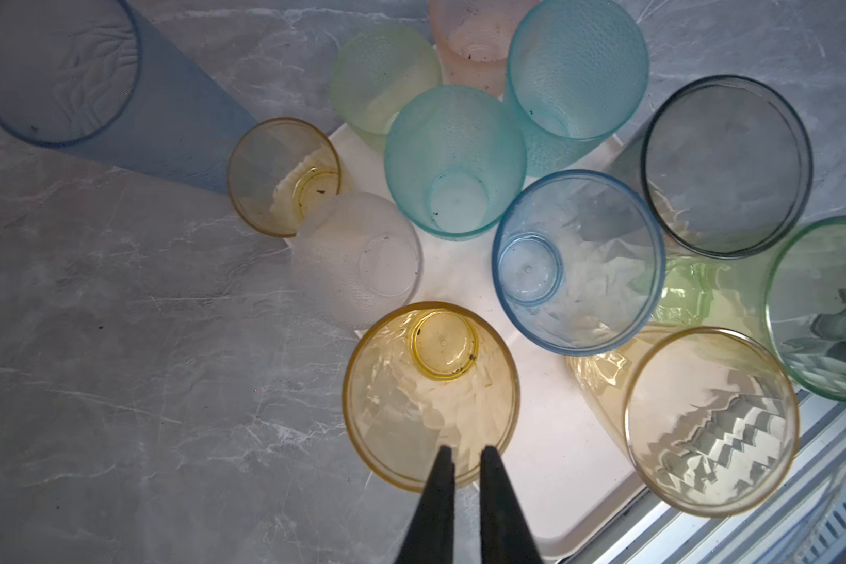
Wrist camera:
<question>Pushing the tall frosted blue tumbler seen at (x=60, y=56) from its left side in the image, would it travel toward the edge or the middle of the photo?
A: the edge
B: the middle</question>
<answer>B: the middle</answer>
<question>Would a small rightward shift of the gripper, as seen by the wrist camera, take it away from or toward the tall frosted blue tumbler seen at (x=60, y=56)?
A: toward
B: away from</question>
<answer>B: away from</answer>
